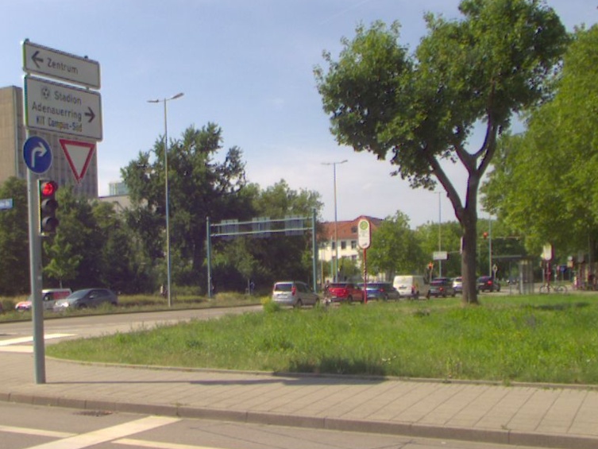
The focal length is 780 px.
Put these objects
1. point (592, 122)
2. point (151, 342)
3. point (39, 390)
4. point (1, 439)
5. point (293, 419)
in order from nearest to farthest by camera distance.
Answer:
point (1, 439), point (293, 419), point (39, 390), point (151, 342), point (592, 122)

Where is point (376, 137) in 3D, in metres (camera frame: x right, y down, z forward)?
(2.52, -2.76, 27.48)

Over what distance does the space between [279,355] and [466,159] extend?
16.0 metres

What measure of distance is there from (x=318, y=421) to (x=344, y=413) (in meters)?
0.42

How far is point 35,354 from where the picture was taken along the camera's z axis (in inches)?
632

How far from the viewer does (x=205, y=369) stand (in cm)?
1305

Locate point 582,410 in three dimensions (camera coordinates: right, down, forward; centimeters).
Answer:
(321, 207, 942)

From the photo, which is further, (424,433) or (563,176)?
(563,176)

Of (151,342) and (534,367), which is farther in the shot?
(151,342)

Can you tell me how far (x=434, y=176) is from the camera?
2733 centimetres

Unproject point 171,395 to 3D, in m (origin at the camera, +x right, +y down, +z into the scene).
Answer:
(-1.78, 2.29, 10.66)

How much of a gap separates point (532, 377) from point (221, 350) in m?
5.78

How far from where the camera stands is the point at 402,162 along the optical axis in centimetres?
2707

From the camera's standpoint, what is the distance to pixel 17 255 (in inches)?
2587

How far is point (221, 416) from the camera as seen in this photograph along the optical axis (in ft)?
31.1

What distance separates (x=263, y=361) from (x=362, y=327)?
588cm

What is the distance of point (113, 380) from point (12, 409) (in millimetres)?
2249

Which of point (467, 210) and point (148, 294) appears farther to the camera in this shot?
point (148, 294)

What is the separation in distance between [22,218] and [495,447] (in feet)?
213

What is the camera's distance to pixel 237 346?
1531 centimetres

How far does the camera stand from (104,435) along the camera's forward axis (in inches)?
327

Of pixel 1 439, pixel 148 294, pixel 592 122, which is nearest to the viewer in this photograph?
pixel 1 439

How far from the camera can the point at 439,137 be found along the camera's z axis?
25.9 meters
